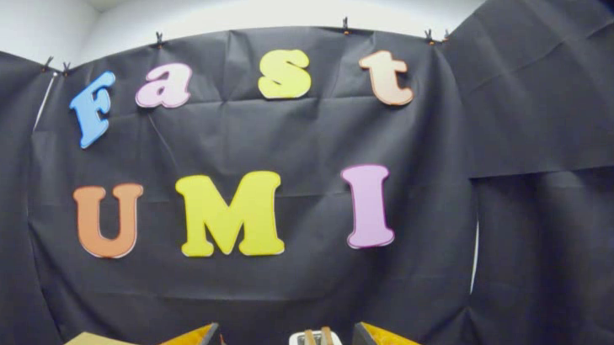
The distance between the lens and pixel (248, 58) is 98.8 cm.
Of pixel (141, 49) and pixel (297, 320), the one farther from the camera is pixel (141, 49).
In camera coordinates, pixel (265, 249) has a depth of 82.2 cm.
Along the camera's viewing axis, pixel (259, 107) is 93.8 cm out.
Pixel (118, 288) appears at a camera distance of 71.5 cm.
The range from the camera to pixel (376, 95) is 96.6 cm.
